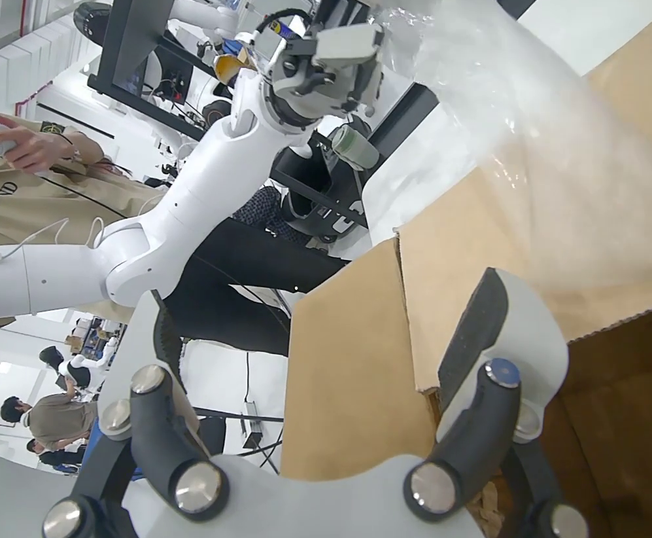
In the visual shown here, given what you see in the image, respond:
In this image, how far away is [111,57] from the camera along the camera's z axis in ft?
1.71

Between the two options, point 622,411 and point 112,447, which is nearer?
point 112,447

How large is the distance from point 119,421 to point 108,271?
1.462 feet

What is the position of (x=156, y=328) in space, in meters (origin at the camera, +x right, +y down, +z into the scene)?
(-0.049, 0.019, 0.093)

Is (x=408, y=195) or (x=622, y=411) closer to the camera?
(x=622, y=411)

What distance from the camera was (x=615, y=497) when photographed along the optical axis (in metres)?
0.19

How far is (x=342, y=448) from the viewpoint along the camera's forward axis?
188 millimetres

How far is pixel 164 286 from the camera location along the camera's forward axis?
1.551ft

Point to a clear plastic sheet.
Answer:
(497, 108)

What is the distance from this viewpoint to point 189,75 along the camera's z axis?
124.0cm

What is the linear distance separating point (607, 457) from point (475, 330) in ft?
0.71

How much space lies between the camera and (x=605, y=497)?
19.4cm

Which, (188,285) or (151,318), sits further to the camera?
(188,285)

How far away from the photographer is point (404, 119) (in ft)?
2.97

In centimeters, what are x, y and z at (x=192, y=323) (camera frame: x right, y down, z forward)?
(-32.9, 14.8, 78.0)

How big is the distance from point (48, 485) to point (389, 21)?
0.58m

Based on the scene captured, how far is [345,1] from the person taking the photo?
268 mm

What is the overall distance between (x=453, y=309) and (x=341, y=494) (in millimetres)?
119
